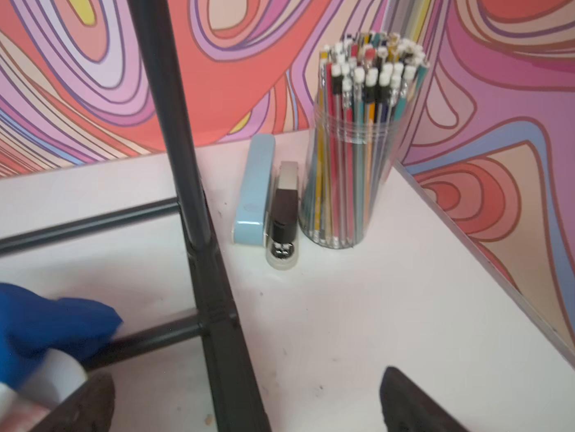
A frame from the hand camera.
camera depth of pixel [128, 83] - 41.2 cm
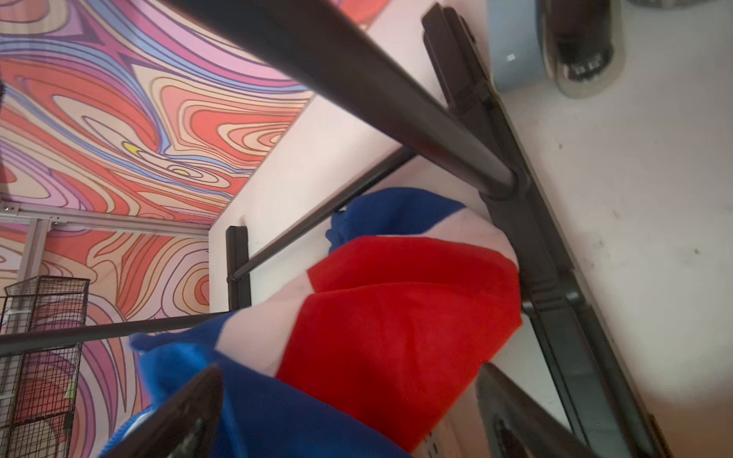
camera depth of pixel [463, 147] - 14.0 cm
